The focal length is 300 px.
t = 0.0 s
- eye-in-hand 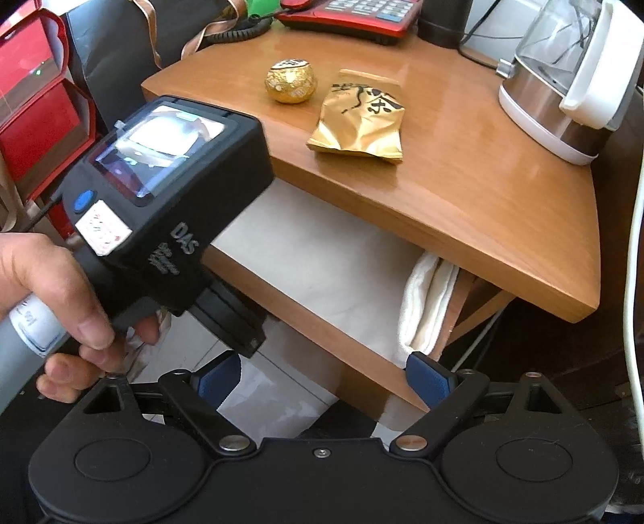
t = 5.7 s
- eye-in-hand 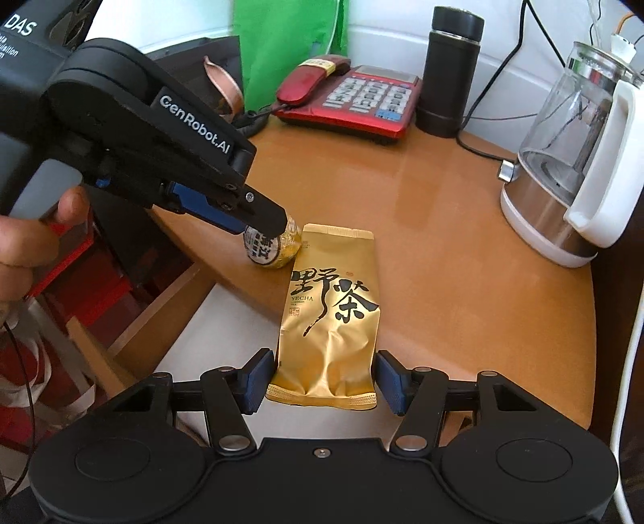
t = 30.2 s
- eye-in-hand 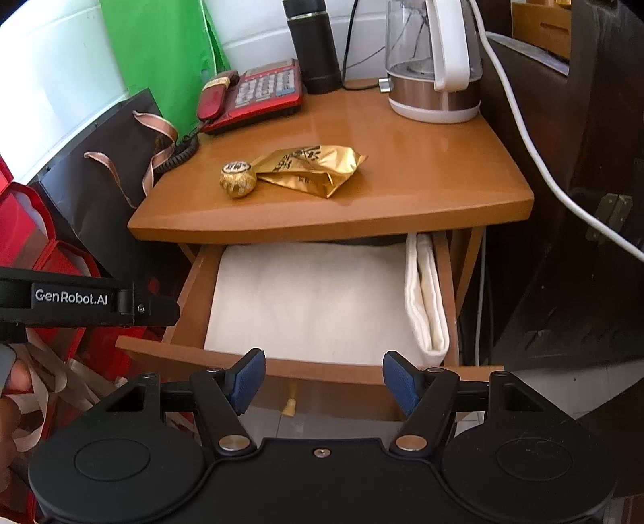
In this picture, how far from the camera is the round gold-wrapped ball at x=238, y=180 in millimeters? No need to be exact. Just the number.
275
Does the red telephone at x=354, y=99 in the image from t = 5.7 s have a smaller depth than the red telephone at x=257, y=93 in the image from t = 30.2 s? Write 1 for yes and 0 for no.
1
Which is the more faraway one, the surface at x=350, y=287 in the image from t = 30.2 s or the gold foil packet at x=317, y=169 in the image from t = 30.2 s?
surface at x=350, y=287 in the image from t = 30.2 s
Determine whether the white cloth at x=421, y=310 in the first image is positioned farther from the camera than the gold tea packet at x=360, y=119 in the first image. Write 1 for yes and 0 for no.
1
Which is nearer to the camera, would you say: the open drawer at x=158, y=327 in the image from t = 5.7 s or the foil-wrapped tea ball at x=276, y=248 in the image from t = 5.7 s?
foil-wrapped tea ball
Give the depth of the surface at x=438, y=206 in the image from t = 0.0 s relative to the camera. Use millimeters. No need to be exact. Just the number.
167
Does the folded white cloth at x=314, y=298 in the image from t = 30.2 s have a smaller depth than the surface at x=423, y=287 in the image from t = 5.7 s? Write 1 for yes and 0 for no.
0
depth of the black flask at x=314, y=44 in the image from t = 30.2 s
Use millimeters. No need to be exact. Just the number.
390
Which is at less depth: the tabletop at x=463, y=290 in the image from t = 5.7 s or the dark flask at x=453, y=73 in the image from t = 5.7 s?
tabletop
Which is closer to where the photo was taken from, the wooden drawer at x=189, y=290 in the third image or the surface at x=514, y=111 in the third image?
surface at x=514, y=111 in the third image
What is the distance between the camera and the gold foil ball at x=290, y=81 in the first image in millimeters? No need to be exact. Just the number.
177
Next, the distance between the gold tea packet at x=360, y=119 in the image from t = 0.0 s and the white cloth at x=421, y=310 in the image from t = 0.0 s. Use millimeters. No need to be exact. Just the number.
144
